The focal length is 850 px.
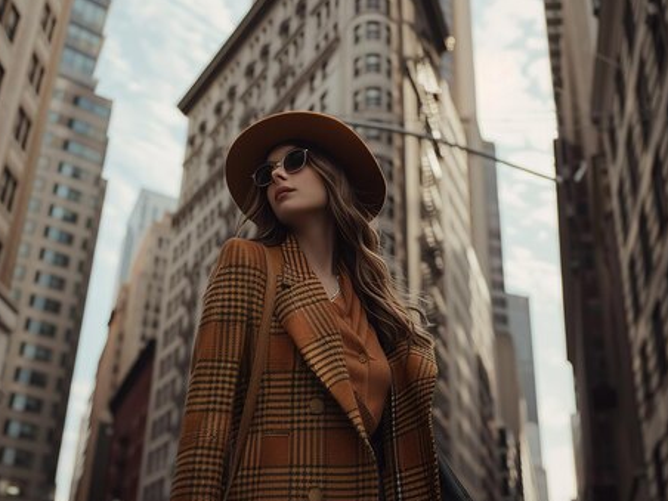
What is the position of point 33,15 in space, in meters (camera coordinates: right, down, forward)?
(-12.83, -10.03, 36.54)

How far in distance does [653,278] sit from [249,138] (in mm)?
24104

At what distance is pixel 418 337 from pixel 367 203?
0.75m

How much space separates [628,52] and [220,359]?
29.5 metres

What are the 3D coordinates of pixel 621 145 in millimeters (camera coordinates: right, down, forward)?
(10772, -3932, 31708)

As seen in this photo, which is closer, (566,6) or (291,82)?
(566,6)

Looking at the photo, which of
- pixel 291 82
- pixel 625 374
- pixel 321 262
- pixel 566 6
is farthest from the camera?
pixel 291 82

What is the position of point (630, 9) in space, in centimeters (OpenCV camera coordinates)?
(1029, -836, 2937)

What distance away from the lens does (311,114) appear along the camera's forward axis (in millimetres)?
3786

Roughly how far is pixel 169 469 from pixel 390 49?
4170 centimetres

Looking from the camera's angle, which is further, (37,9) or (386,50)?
(386,50)

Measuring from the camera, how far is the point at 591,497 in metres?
58.0

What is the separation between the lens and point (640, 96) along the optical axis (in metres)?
27.3

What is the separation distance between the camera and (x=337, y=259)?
3877 mm

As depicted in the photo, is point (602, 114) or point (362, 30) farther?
point (362, 30)

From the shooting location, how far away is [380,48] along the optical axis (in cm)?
6882

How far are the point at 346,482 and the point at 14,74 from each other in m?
35.4

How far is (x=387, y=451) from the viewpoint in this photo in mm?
3362

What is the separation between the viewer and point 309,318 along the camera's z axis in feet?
10.7

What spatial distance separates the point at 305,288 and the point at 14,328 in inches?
1335

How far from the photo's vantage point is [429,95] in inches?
3134

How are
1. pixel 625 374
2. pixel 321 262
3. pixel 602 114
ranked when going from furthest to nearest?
pixel 625 374 > pixel 602 114 > pixel 321 262

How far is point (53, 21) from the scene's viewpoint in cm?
4017
